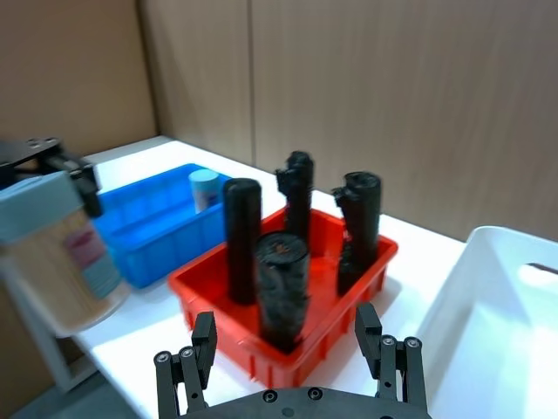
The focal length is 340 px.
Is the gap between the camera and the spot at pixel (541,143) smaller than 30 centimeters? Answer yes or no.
no
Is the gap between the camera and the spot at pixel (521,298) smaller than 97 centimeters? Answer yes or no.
yes
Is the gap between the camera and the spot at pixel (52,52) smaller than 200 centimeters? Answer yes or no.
yes
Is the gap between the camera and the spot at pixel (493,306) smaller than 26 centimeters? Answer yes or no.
no
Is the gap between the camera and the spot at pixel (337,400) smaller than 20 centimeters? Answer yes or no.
yes
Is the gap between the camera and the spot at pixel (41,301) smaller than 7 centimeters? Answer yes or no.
no
